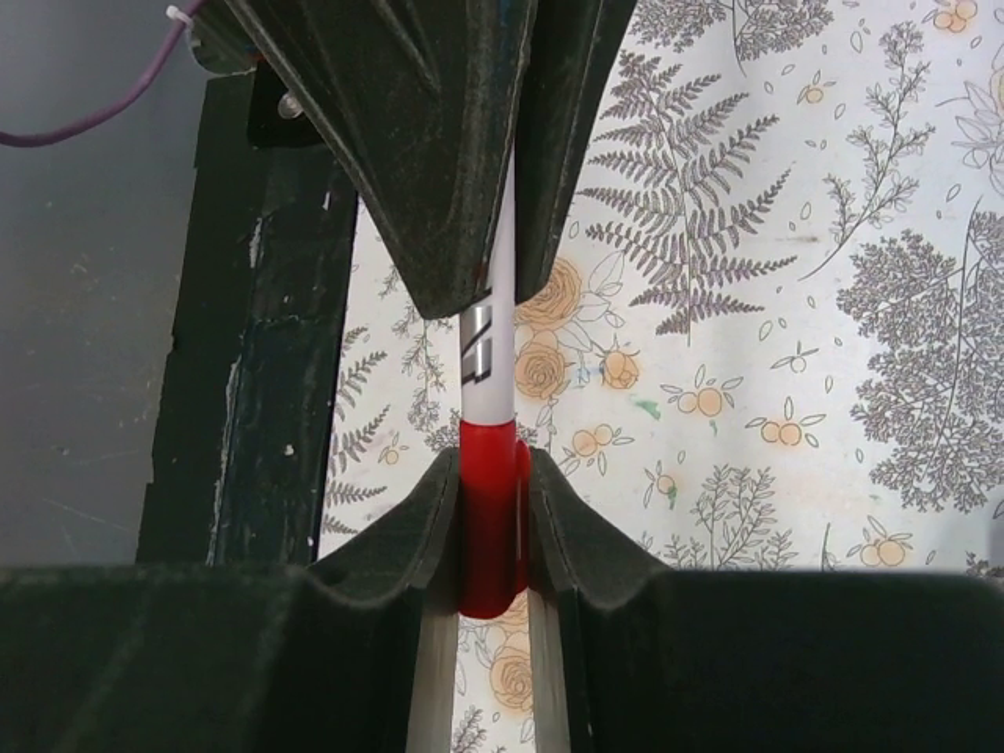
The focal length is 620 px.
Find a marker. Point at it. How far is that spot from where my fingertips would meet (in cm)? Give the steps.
Where the fingertips would meet: at (496, 462), depth: about 14.9 cm
Marker: at (493, 463), depth: about 11.5 cm
Ahead = object depth - fingertip depth = 11.5 - 14.9 = -3.4 cm
Right of the fingertips: about 0.0 cm
Down from the fingertips: about -0.4 cm
Distance = sqrt(ahead^2 + right^2 + down^2) = sqrt((-3.4)^2 + 0.0^2 + (-0.4)^2) = 3.4 cm
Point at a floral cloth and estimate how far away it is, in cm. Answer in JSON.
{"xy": [761, 344], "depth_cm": 28.0}
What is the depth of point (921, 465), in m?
0.25
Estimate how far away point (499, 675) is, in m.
0.29
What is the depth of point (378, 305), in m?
0.34
